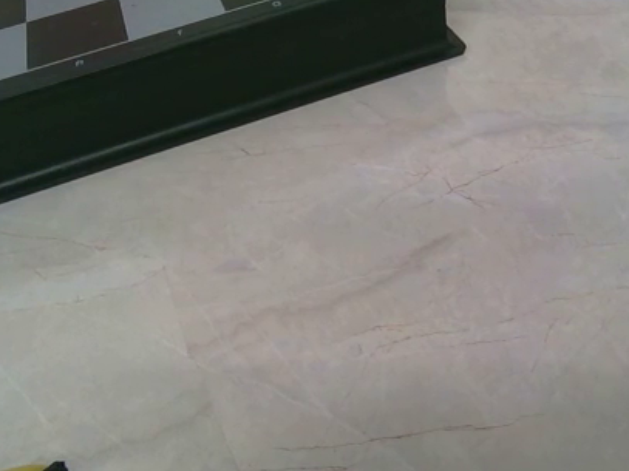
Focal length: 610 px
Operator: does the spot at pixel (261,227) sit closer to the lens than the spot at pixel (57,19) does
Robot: yes
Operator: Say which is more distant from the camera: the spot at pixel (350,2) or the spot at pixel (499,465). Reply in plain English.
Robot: Of the spot at pixel (350,2) and the spot at pixel (499,465), the one farther from the camera is the spot at pixel (350,2).
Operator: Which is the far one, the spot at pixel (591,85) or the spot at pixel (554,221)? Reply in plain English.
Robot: Of the spot at pixel (591,85) and the spot at pixel (554,221), the one sitting further away is the spot at pixel (591,85).
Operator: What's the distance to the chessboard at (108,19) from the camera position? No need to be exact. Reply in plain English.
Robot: As far as I can tell, the chessboard at (108,19) is 26 centimeters from the camera.
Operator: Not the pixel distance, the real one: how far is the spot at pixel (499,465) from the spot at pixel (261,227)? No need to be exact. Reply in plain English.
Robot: The actual distance between the spot at pixel (499,465) and the spot at pixel (261,227) is close to 12 centimeters.
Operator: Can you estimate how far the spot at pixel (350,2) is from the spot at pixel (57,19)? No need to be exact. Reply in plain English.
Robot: Going straight from the spot at pixel (57,19) to the spot at pixel (350,2) covers 12 centimeters.
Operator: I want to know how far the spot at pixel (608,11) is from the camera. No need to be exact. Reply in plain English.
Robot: The picture puts the spot at pixel (608,11) at a depth of 28 centimeters.
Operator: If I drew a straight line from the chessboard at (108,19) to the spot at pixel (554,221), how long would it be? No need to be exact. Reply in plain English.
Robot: The straight-line distance between the chessboard at (108,19) and the spot at pixel (554,221) is 19 centimeters.
